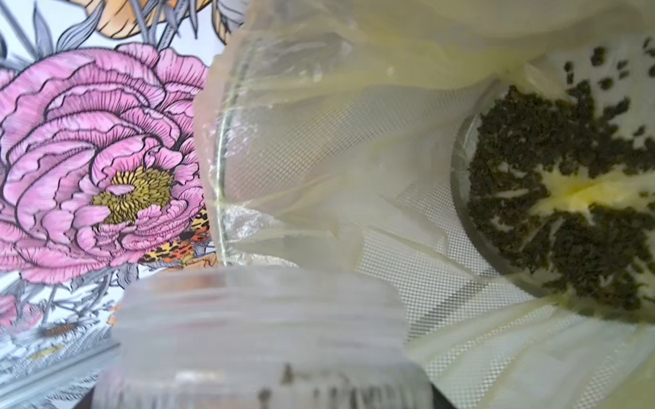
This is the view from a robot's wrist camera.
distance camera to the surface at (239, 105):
18.1 cm
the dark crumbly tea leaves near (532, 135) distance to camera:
32.8 cm
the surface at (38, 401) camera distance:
54.6 cm
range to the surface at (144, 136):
29.5 cm
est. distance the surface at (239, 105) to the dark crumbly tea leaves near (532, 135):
26.4 cm
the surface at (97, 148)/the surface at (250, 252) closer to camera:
the surface at (250, 252)
